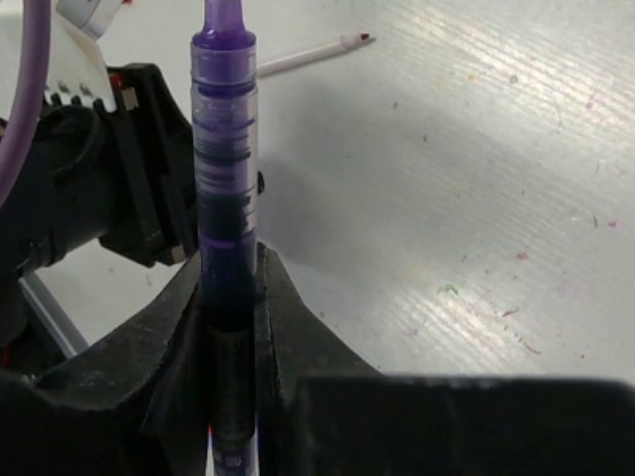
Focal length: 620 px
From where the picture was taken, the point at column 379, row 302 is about 0.350 m away.
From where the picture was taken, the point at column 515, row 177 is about 0.310 m away.
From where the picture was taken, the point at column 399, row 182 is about 0.344 m away.
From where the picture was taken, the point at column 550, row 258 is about 0.302 m away.
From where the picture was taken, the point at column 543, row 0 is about 0.302 m away.
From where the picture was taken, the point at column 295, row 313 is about 0.101 m away.
